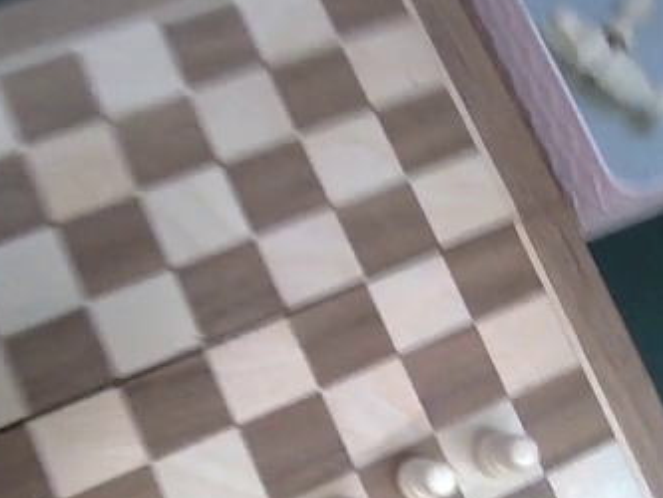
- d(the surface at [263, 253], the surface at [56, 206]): 72 millimetres
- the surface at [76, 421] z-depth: 247 millimetres
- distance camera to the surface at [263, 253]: 274 millimetres
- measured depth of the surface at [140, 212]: 272 millimetres
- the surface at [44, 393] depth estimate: 248 millimetres
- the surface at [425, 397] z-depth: 268 millimetres
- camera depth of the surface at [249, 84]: 293 millimetres
